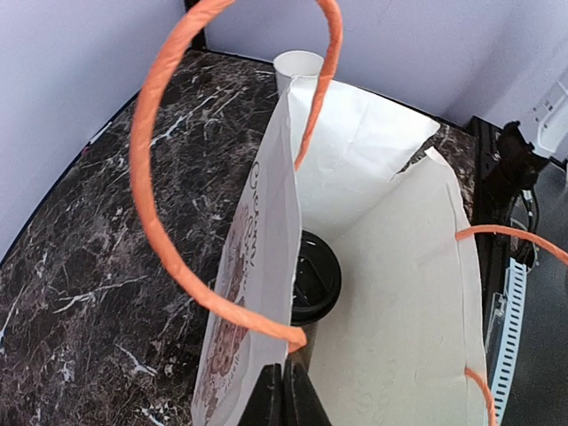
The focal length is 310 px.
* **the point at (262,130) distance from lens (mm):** 528
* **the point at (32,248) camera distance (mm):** 407
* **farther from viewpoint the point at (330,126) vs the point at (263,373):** point at (330,126)
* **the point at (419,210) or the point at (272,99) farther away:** point at (272,99)
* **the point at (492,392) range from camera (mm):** 300
